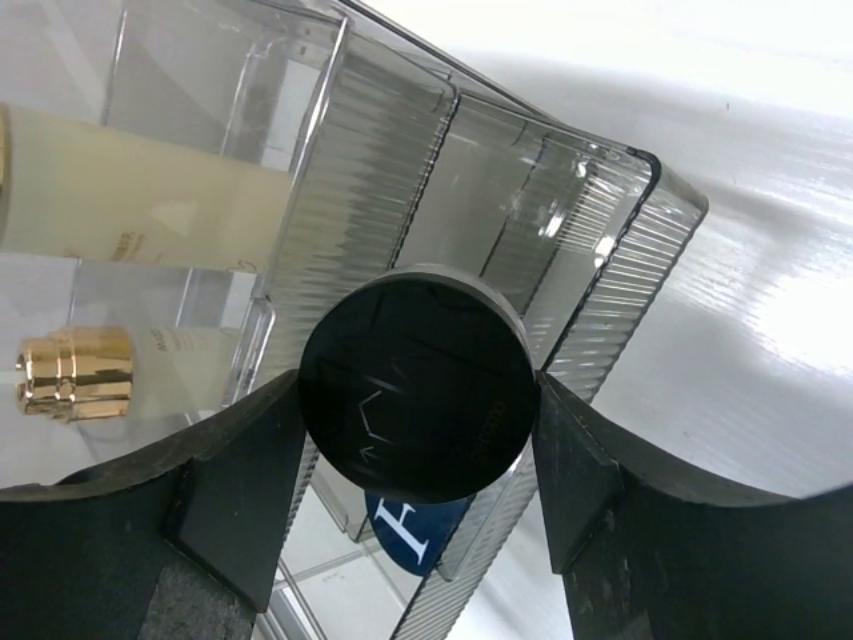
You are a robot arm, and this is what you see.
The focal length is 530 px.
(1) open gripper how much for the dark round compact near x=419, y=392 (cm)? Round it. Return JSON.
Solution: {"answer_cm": 6}
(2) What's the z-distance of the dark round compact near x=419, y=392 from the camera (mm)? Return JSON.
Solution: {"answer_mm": 132}
